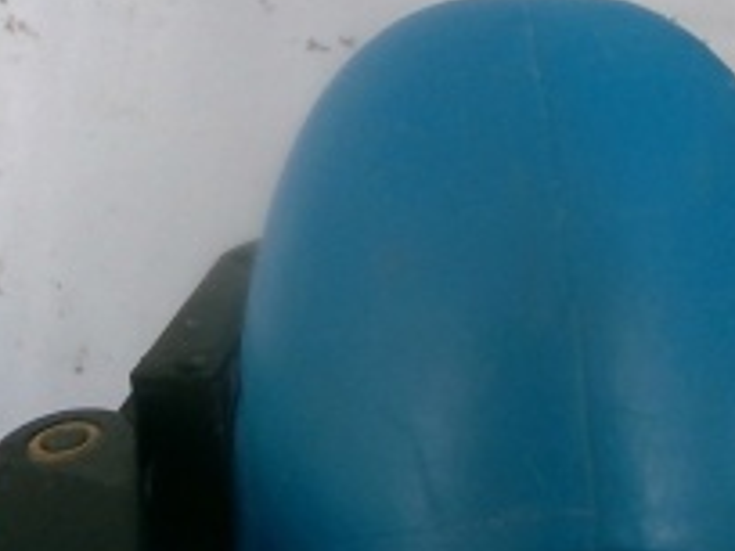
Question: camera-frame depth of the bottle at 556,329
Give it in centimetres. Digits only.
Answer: 6.7

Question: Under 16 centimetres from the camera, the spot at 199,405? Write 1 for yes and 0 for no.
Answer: 1

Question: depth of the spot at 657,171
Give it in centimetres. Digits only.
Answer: 7.4

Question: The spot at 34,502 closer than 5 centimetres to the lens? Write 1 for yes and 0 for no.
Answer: 0

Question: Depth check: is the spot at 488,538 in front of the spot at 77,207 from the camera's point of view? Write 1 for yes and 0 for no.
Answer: 1

